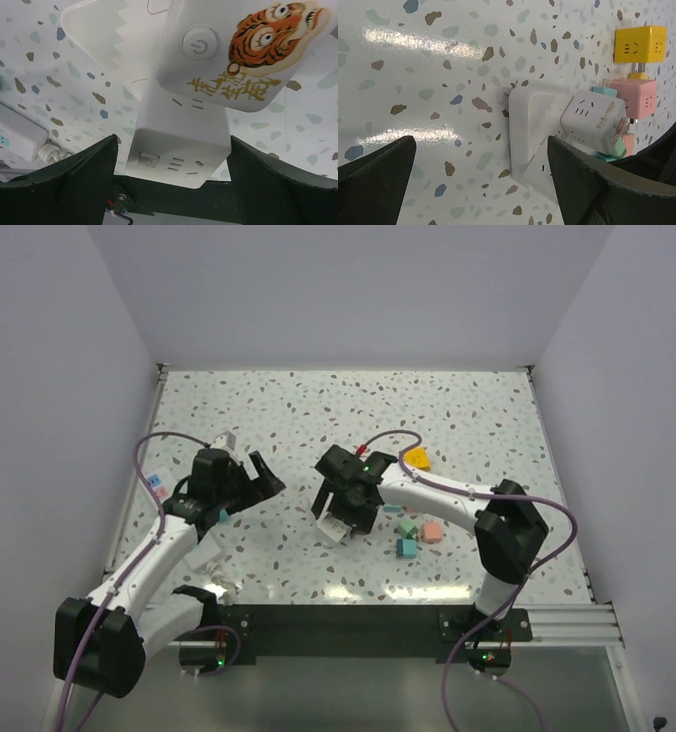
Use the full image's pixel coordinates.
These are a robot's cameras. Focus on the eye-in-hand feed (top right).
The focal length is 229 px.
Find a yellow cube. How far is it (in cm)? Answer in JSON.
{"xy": [640, 45], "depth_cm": 36.8}
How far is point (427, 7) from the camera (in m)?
0.221
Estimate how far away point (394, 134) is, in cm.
22.0
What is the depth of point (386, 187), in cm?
10.6
